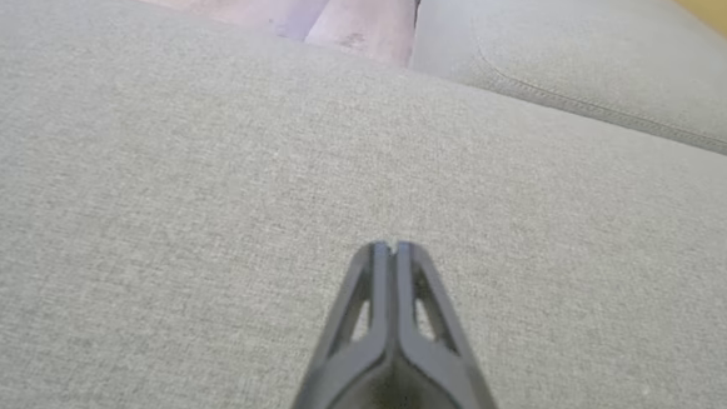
further back: point (660,119) or point (98,210): Point (660,119)
depth at point (244,111): 0.319 m
3D distance between point (660,119) and point (244,111): 0.501 m
point (529,354) camera distance: 0.222 m
point (503,136) minus point (106,176) depth: 0.122 m
